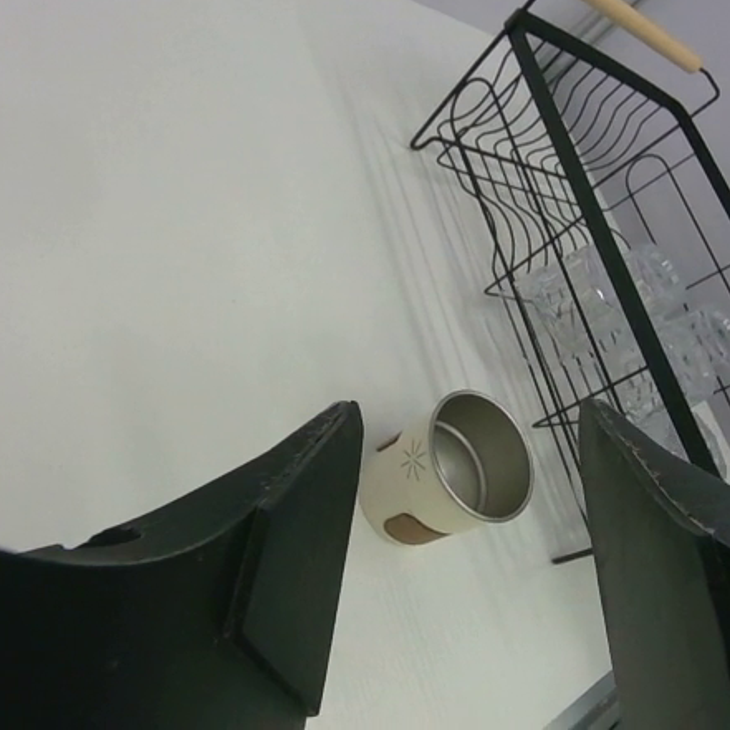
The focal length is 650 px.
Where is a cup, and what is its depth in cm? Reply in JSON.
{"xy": [416, 480], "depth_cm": 35.1}
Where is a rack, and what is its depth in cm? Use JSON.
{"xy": [575, 154], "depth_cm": 45.4}
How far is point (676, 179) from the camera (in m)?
0.793
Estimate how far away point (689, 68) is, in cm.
66.6
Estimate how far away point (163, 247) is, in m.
0.383
